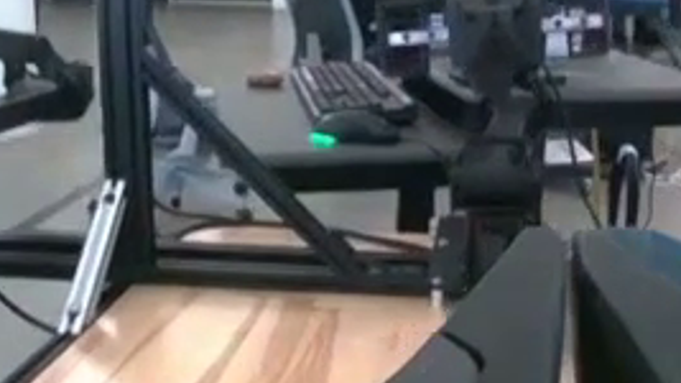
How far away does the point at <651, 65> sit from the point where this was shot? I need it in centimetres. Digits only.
142.5
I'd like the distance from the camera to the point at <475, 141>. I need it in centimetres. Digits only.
81.1
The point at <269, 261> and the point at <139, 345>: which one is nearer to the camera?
point at <139, 345>
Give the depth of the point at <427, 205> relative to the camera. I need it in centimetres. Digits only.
118.2
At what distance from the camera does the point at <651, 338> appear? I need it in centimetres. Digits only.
7.2
